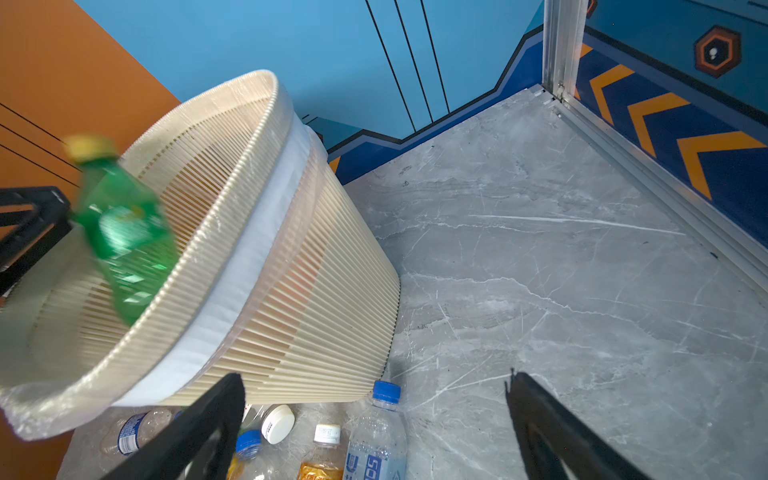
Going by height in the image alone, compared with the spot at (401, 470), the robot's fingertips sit higher.
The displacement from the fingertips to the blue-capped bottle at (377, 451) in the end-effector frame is 0.01 metres right, 0.22 metres down and 0.09 metres forward.
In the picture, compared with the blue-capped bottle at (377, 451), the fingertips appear higher.
